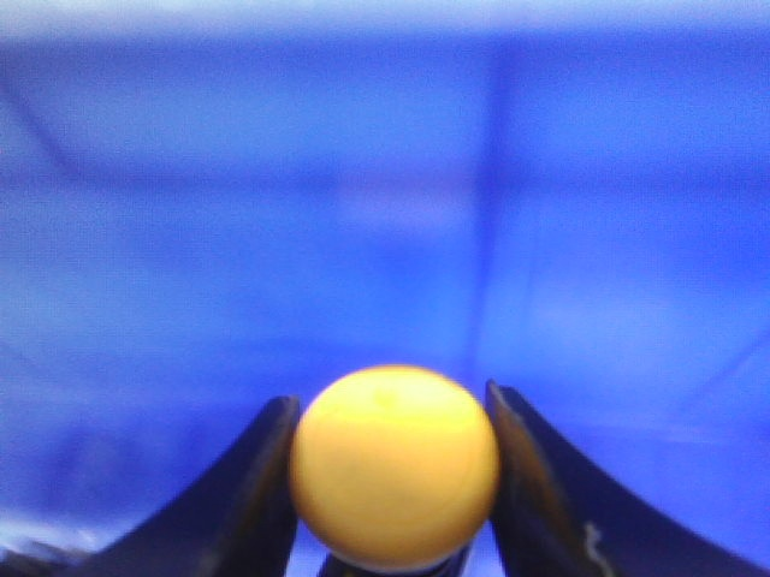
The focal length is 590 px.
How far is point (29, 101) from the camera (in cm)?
9.8
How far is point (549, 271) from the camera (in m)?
0.13
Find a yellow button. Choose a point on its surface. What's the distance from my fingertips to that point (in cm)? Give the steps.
Where the fingertips would meet: pixel (396, 437), depth ≈ 11.7 cm
Yellow button: pixel (394, 465), depth ≈ 10.0 cm
Forward = object depth - fingertip depth = 10.0 - 11.7 = -1.7 cm
Right of the fingertips ≈ -0.1 cm
Down from the fingertips ≈ 0.0 cm
Straight-line distance = √(forward² + right² + down²) = √((-1.7)² + (-0.1)² + 0.0²) = 1.7 cm
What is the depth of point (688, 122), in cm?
9.1
